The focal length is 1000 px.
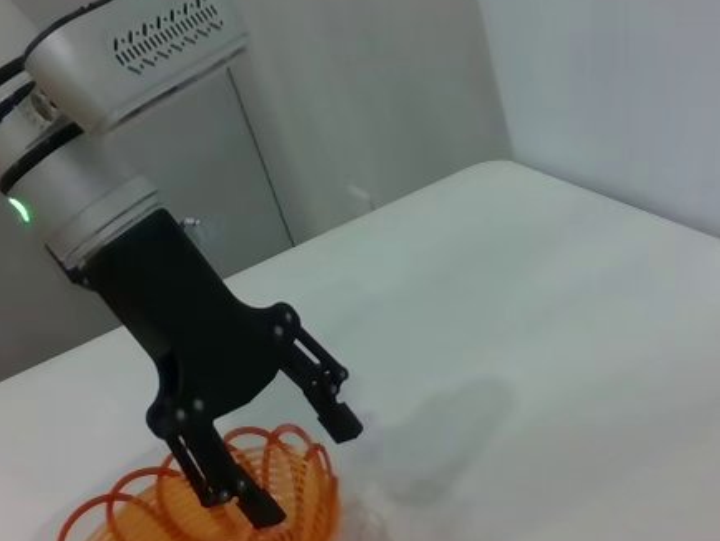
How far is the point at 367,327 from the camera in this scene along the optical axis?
2.259 ft

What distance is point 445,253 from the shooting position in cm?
75.8

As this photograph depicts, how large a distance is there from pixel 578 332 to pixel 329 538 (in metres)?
0.226

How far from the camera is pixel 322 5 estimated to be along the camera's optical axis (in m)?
1.346

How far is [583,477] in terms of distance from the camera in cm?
49.9

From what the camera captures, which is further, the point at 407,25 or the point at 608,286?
the point at 407,25

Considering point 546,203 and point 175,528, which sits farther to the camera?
point 546,203

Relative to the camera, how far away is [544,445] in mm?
528

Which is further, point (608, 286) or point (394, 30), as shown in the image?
point (394, 30)

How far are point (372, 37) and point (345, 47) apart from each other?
0.293 ft

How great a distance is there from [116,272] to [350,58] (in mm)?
970

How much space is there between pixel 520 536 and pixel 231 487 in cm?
14.0

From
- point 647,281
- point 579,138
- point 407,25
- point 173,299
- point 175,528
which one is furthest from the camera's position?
point 407,25

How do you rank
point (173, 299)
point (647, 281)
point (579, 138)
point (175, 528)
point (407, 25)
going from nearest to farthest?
point (173, 299) → point (175, 528) → point (647, 281) → point (579, 138) → point (407, 25)

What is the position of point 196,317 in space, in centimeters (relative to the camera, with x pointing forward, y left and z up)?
(43.3, 7.0, -2.0)

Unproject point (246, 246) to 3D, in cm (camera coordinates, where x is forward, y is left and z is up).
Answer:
(198.2, 22.4, 4.7)

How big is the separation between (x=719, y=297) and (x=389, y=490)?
0.780 ft

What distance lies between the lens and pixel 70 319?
6.225 ft

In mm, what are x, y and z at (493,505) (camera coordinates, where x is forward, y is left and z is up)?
(498, -66, -117)

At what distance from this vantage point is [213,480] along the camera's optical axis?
1.433 feet

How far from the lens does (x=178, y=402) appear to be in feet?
1.408

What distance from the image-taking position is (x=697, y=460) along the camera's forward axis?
489mm

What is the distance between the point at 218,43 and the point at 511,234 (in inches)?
15.40
